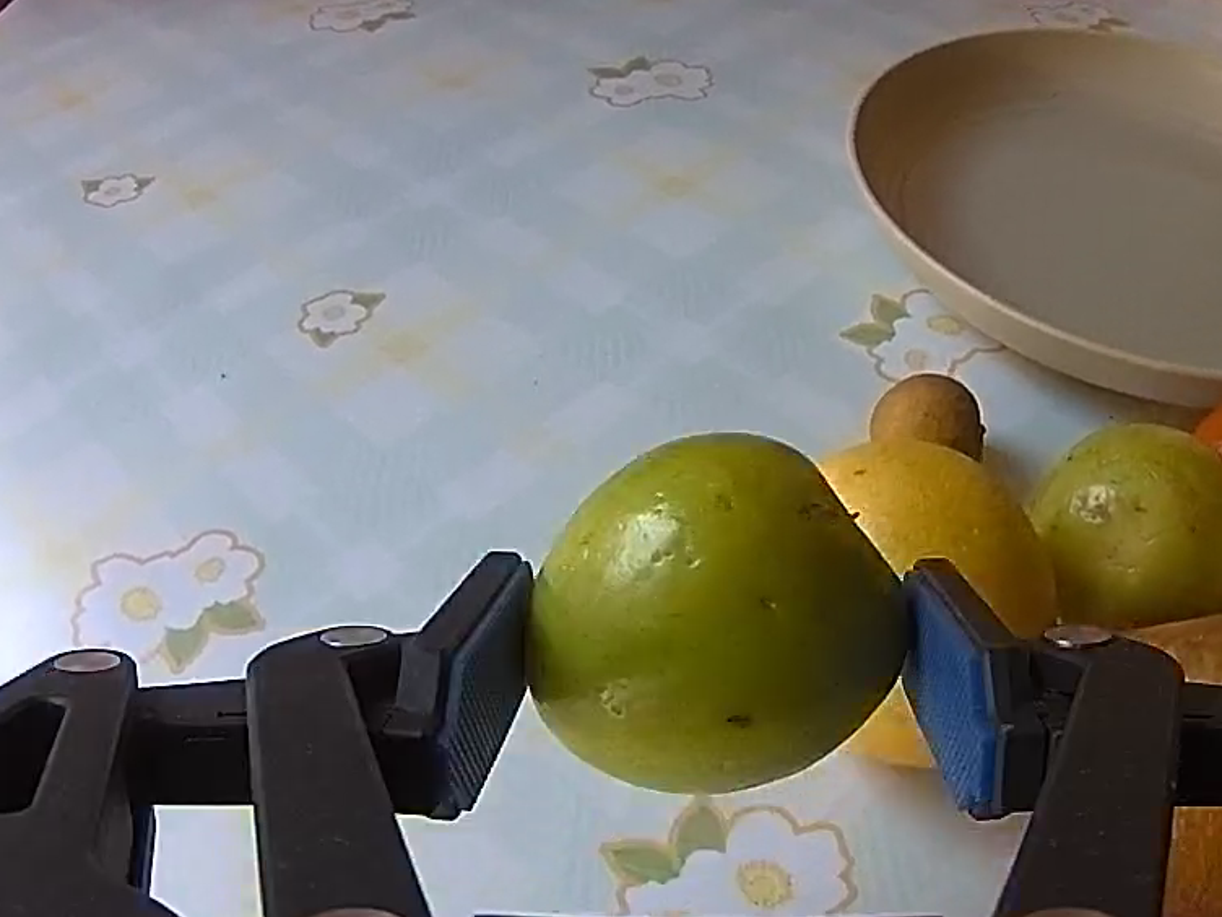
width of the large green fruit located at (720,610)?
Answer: 4.3 centimeters or so.
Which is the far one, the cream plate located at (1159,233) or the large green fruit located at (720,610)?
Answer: My answer is the cream plate.
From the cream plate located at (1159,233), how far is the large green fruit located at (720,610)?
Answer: Looks like 28.5 centimeters.
